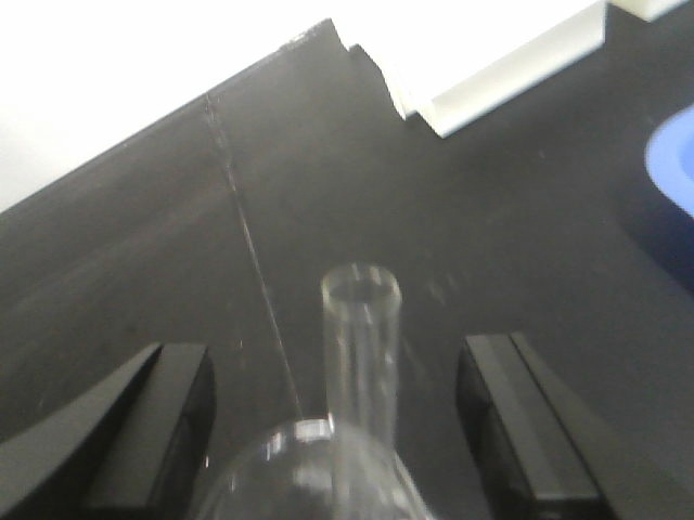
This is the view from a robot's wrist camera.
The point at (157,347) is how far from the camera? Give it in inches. 4.3 in.
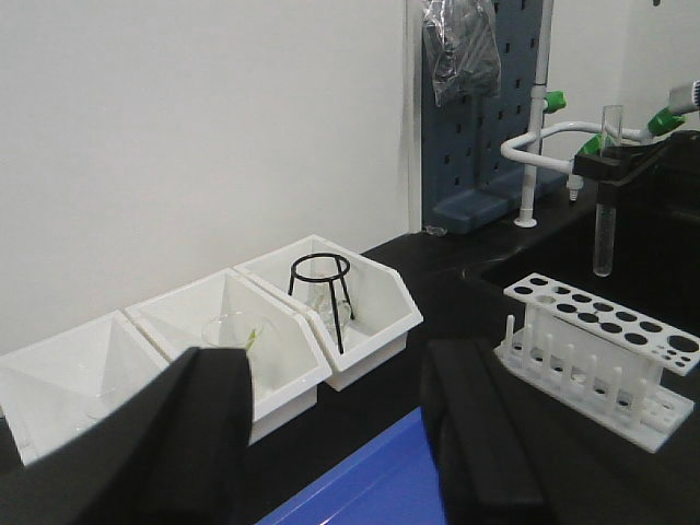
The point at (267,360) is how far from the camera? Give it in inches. 27.9 in.
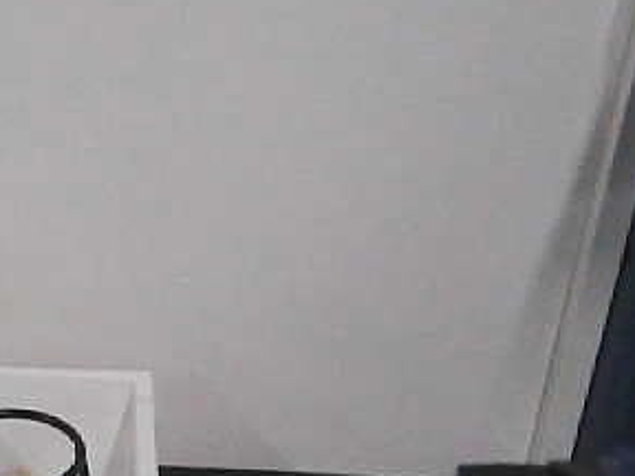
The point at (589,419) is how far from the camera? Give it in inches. 32.0 in.
